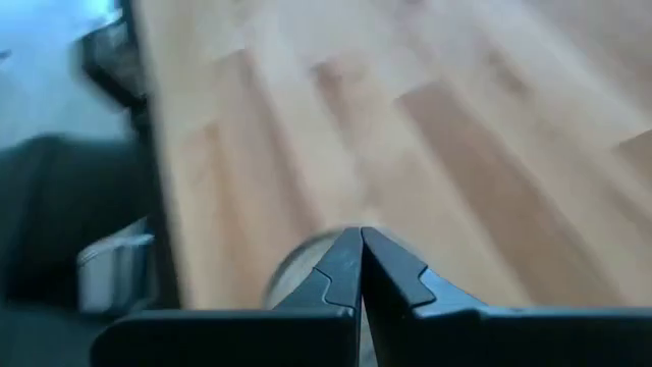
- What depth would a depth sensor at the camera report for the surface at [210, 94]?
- Around 28.0cm.
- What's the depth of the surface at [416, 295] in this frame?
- It's about 6.3cm away.
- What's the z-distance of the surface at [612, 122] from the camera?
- Roughly 21.1cm.
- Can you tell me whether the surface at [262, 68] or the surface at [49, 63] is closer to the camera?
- It looks like the surface at [262, 68] is nearer.
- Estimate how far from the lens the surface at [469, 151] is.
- Depth: 21.9cm.
